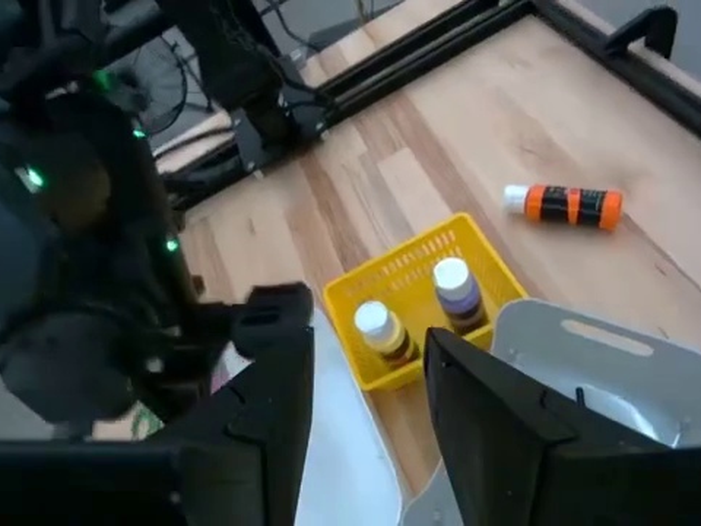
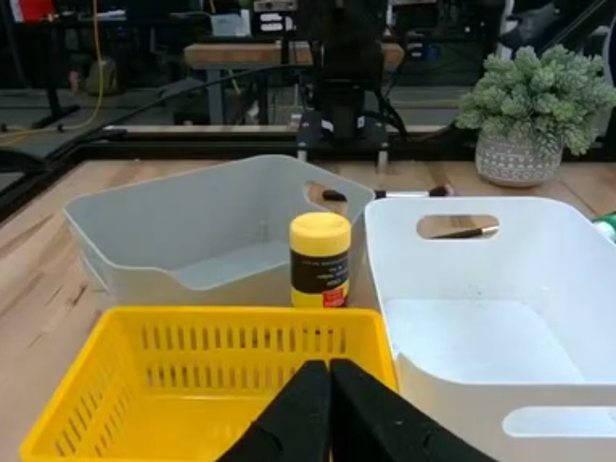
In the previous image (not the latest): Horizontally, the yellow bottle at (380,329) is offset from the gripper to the right.
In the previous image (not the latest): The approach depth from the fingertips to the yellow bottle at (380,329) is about 22.9 cm.
